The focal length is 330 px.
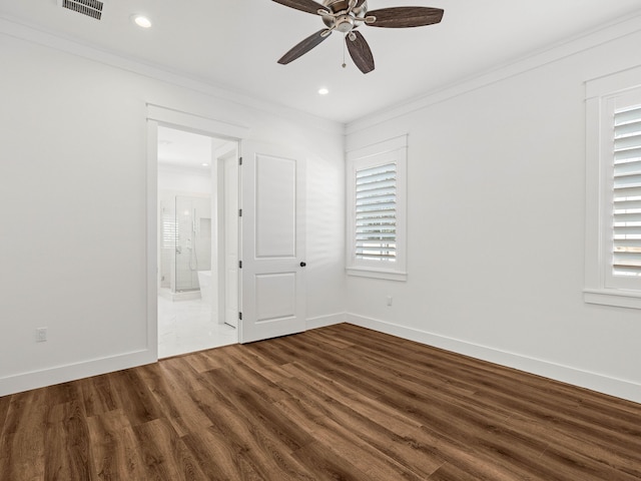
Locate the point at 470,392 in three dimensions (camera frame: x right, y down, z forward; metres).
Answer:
(1.23, 1.25, 2.72)

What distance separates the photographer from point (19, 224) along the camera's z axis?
8.96 ft

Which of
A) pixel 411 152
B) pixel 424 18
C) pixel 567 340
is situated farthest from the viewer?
pixel 411 152

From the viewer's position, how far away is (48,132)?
2.85m

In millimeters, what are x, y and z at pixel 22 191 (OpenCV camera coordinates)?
(-2473, -403, 2742)

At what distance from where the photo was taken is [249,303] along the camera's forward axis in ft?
13.2

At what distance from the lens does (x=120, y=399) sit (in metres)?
2.59

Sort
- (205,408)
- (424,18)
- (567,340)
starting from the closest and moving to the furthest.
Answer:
(424,18)
(205,408)
(567,340)

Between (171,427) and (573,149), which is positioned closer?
(171,427)

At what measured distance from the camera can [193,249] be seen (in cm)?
774

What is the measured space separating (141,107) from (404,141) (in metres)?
3.00

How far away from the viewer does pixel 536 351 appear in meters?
3.08

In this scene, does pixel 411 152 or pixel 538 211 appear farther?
pixel 411 152

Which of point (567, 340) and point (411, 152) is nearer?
point (567, 340)

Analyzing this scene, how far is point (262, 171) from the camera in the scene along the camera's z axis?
415 cm

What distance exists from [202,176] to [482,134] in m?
6.43

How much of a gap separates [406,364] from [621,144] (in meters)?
2.63

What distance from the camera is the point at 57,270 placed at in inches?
114

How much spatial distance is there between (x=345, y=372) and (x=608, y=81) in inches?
131

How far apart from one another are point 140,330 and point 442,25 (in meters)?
3.89

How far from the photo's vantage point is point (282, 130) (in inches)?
173

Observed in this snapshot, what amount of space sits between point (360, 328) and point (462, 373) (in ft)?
5.85

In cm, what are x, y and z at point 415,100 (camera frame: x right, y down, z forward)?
(117, -173, 409)
